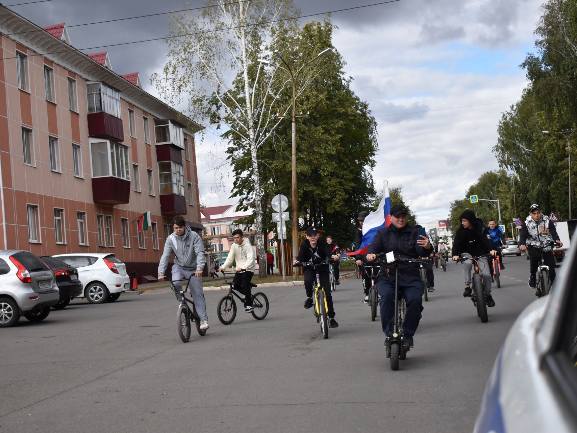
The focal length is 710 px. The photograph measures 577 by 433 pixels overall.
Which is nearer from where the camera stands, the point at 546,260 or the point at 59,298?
the point at 546,260

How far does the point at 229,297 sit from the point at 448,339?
5.28 metres

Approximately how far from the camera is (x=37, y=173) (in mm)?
30075

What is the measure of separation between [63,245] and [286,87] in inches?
543

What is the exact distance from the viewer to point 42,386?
7.91 metres

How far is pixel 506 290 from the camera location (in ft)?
59.2

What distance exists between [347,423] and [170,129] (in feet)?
138

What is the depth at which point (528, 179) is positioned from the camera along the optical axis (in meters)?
68.3

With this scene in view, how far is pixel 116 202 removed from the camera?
36864 mm

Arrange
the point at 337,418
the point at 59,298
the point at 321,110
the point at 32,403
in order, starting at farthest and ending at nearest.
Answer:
1. the point at 321,110
2. the point at 59,298
3. the point at 32,403
4. the point at 337,418

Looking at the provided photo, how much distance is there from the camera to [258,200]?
35.2 meters

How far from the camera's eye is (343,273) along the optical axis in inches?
1495

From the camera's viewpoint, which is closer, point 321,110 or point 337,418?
point 337,418

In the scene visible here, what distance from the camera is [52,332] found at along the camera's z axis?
13.9 metres

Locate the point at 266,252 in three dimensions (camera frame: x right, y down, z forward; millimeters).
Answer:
(-1146, 1854, 36870)

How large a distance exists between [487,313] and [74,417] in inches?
297

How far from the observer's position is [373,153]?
52124 millimetres

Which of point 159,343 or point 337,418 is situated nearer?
point 337,418

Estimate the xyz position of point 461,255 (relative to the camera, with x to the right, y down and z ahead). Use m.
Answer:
(2.88, 0.65, 11.85)

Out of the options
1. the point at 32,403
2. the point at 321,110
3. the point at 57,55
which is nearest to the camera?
the point at 32,403

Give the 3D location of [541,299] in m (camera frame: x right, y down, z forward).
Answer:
(0.93, 0.31, 2.62)

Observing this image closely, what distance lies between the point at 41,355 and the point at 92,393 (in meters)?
3.74

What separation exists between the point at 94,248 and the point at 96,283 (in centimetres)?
1260
